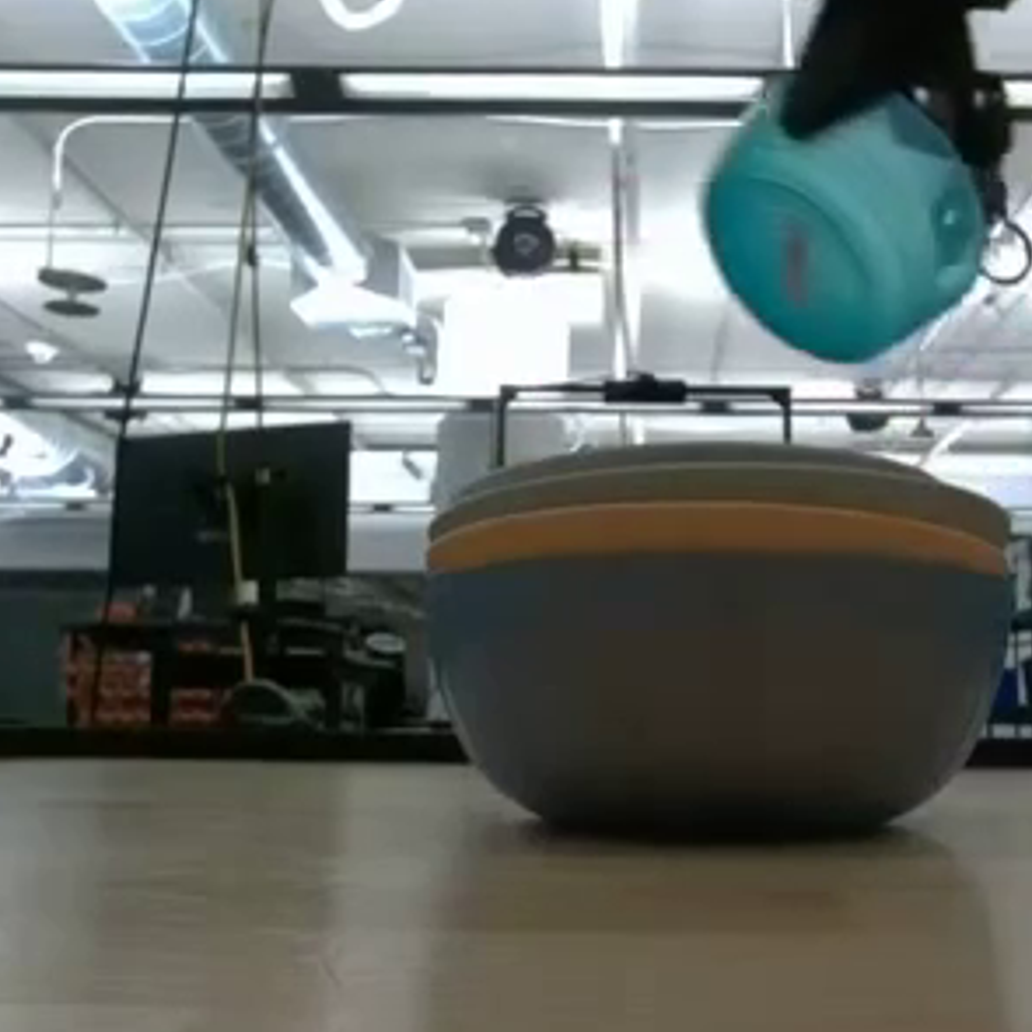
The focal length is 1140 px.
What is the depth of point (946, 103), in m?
0.484
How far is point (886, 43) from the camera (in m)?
0.409
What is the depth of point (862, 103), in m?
0.423
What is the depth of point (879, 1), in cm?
41.3
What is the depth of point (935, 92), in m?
0.479
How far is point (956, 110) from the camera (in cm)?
49.1
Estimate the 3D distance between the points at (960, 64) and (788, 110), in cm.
7.2
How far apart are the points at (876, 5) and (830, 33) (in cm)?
1.8
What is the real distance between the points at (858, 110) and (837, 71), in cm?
1.9
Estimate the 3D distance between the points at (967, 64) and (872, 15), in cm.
5.0
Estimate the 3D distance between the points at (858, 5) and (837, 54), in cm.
2.2
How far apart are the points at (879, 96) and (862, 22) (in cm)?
2.6
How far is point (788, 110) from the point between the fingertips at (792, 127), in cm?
0.6
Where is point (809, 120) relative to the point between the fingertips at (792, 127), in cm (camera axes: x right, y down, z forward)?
0.6, 0.0, -0.6
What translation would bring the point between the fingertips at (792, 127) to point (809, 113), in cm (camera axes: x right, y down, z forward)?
0.5, -0.2, -0.7
